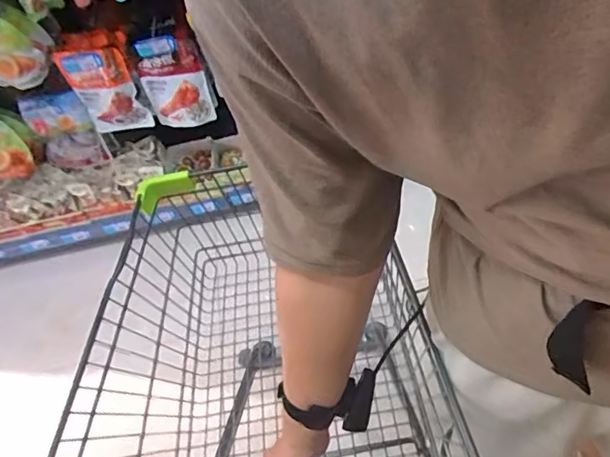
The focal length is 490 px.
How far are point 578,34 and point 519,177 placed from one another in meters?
0.082

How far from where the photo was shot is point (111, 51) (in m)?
1.351

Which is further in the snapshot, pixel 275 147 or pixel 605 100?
pixel 275 147

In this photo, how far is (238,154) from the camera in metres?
1.743

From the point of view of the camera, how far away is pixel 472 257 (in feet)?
1.371

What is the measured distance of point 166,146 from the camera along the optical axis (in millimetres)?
1726

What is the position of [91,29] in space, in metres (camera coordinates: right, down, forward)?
(-0.553, -0.530, 1.365)

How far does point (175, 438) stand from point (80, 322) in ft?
3.112

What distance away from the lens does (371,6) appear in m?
0.213

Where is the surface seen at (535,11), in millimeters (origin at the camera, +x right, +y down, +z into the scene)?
(96, -90, 190)

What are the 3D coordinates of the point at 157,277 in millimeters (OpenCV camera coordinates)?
(-251, 85, 901)

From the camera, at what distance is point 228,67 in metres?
0.286

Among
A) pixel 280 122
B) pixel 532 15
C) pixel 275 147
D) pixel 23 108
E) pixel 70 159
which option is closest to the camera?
pixel 532 15

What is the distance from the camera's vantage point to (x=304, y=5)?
226 mm

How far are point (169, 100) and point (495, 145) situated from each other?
139.1 cm

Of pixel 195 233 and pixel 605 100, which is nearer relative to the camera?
pixel 605 100

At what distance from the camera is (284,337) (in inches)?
20.22

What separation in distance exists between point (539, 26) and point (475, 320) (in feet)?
0.983

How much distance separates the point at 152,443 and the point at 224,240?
0.383 m

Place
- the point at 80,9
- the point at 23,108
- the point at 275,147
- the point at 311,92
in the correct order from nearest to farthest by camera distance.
the point at 311,92 < the point at 275,147 < the point at 80,9 < the point at 23,108

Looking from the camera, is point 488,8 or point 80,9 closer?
point 488,8

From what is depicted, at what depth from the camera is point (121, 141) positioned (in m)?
1.662

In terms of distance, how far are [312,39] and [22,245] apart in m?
1.789
